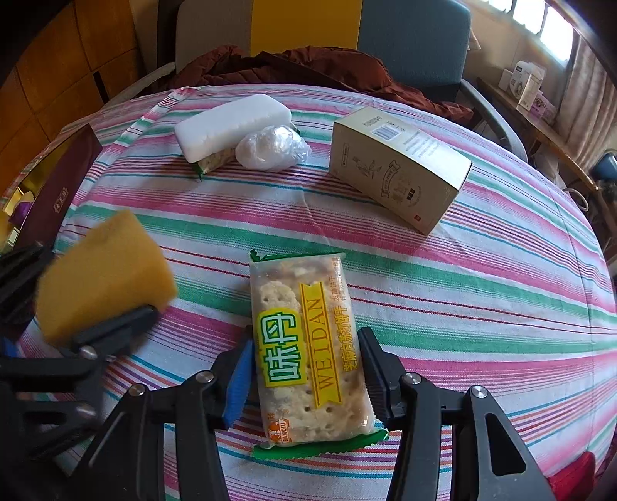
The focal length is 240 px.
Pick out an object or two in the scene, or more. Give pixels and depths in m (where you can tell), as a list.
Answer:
- beige carton [397, 169]: 0.137 m
- plastic-wrapped white ball [270, 148]: 0.146 m
- maroon box [58, 185]
- sponge [104, 269]: 0.083 m
- red-brown jacket [308, 65]: 0.325 m

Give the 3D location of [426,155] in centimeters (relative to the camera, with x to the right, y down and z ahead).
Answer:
(7.8, -7.5, 12.9)

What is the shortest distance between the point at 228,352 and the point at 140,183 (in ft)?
0.632

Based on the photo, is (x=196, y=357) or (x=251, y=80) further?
(x=251, y=80)

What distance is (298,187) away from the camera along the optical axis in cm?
17.5

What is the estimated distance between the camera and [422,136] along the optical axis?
14.1cm

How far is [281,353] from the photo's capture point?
100 mm

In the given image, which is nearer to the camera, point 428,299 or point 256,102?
point 428,299

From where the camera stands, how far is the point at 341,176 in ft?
0.583

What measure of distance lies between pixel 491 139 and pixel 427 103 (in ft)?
2.898

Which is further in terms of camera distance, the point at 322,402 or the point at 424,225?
the point at 424,225

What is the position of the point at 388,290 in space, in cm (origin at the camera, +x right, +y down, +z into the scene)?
(4.9, 1.3, 13.9)

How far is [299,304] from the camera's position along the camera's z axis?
0.111m

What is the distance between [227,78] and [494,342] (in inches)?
22.01

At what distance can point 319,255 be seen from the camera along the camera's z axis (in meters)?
0.125

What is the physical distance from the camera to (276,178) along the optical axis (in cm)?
18.0

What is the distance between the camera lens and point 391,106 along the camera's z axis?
0.260 metres
